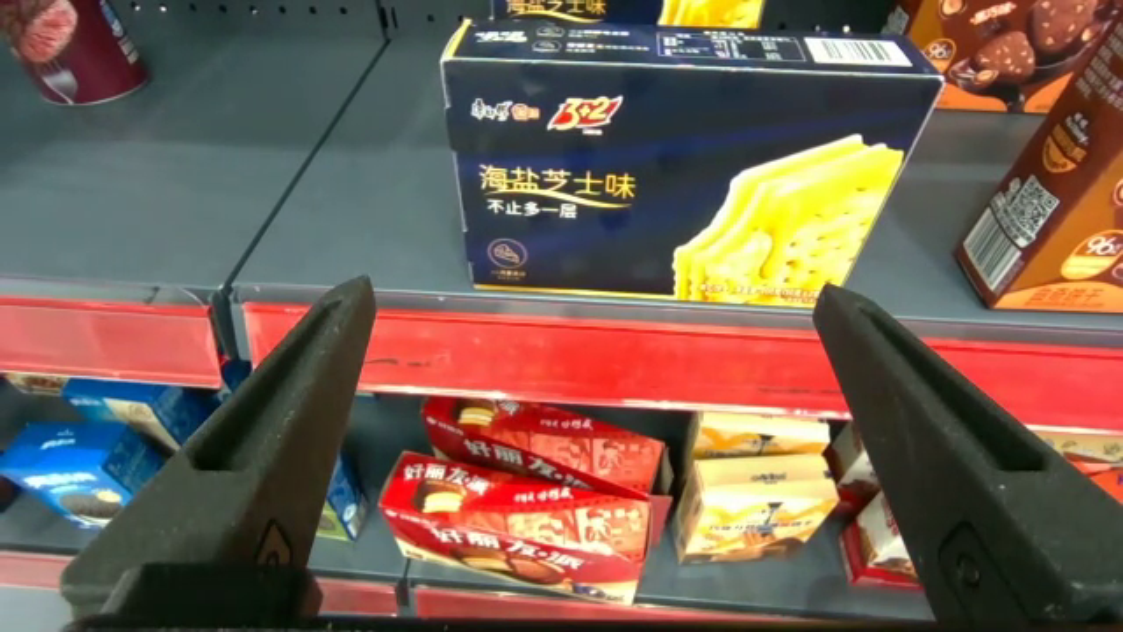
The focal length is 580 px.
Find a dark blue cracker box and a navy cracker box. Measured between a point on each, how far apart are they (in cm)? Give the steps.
Dark blue cracker box: pixel (83, 464), depth ≈ 49.3 cm
Navy cracker box: pixel (679, 155), depth ≈ 19.5 cm
Gap in the image plane ≈ 48.8 cm
Depth gap = 49.3 - 19.5 = 29.8 cm
Total distance = sqrt(gap in the image plane^2 + depth gap^2) = sqrt(48.8^2 + 29.8^2) = 57.2 cm
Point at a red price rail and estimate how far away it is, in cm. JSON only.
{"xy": [551, 348], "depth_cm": 24.6}
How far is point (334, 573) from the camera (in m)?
0.556
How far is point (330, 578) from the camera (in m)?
0.555
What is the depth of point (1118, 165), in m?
0.187
